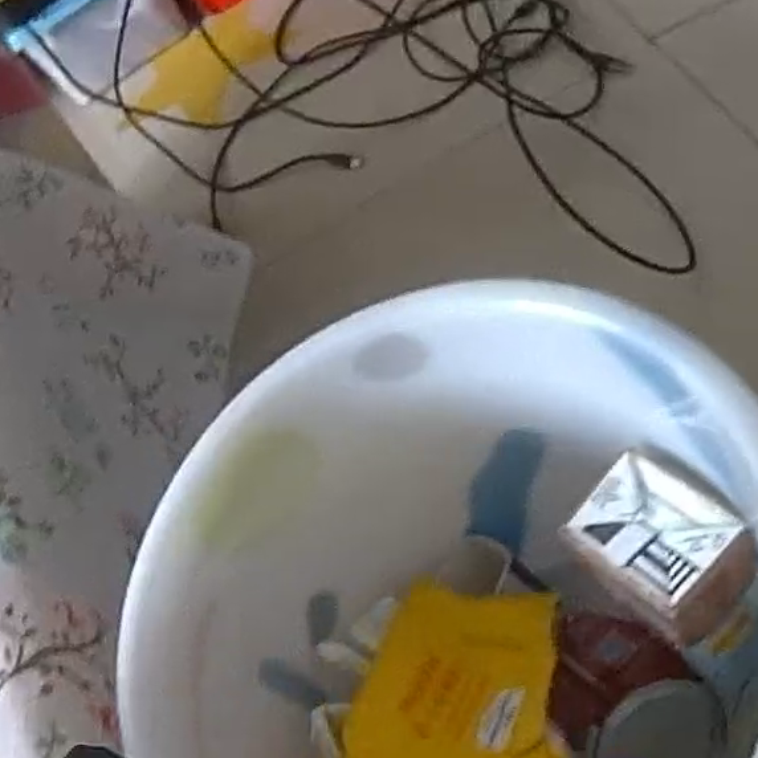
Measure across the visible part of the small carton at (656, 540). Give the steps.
Actual span ≈ 5.6 cm
Edges: (592, 489), (737, 605)
Span in pixels = √((737 - 592)² + (605 - 489)²) = 186 px
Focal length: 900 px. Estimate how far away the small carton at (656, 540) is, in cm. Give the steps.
Depth = focal length · actual span / span in pixels = 900 · 5.6 / 186 = 27.1 cm
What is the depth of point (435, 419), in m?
0.30
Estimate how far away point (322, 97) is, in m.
0.70
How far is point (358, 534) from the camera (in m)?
0.31
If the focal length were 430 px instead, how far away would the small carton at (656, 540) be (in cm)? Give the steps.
Depth = focal length · actual span / span in pixels = 430 · 5.6 / 186 = 12.9 cm
